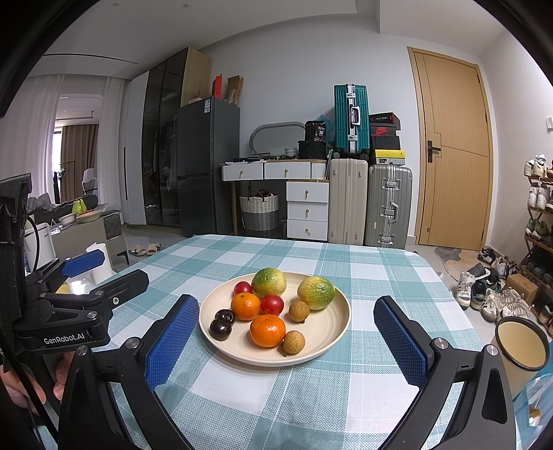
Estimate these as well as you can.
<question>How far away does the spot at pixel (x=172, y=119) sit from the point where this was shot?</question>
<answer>About 2.054m.</answer>
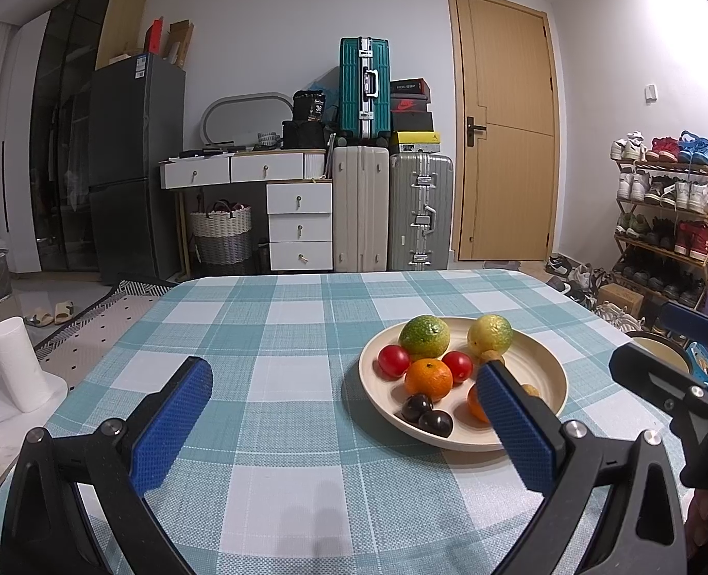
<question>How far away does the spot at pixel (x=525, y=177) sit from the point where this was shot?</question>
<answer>About 2.226m.</answer>
